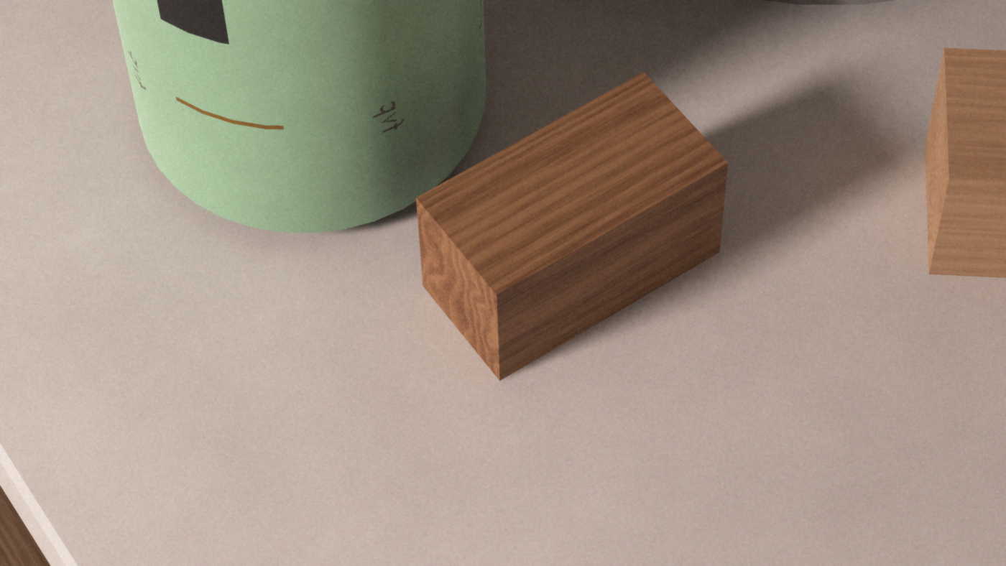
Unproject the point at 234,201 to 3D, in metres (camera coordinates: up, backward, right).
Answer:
(0.020, -0.613, -0.065)

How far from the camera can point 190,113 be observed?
59.1 centimetres

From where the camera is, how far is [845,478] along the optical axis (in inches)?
22.99

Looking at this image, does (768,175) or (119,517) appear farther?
(768,175)

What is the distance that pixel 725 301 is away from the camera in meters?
0.612

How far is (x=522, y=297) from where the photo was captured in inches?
22.77

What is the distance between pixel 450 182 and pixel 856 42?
0.130m

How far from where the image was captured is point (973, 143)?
0.589 m

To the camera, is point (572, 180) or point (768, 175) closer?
point (572, 180)

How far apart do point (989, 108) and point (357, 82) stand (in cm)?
14.8

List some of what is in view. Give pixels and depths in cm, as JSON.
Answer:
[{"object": "block", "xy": [571, 224], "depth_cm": 58.1}]

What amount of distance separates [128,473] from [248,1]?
0.117 m

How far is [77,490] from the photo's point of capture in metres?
0.586

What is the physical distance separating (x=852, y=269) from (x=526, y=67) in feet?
0.333

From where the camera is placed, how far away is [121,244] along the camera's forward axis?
625 mm

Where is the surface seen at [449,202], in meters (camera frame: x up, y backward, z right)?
(0.019, -0.586, -0.012)

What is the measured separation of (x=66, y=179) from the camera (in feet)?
2.088
